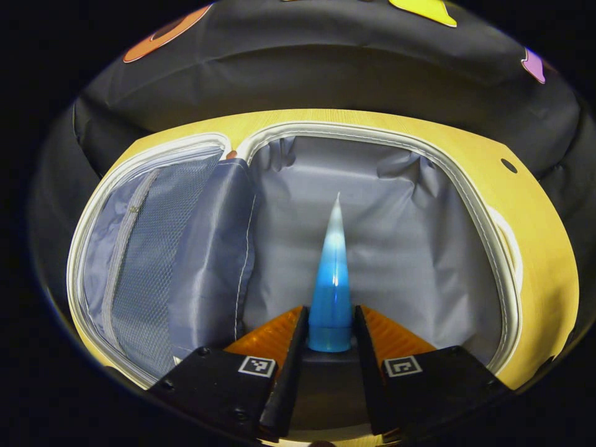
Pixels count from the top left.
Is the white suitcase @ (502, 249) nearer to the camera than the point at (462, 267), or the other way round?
white suitcase @ (502, 249)
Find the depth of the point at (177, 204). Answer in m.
0.168
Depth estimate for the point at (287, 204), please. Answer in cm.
19.3
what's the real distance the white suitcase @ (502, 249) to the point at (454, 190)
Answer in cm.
8.0
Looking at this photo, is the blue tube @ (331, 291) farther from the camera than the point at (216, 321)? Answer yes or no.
Yes
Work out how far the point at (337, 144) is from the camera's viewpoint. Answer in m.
0.186
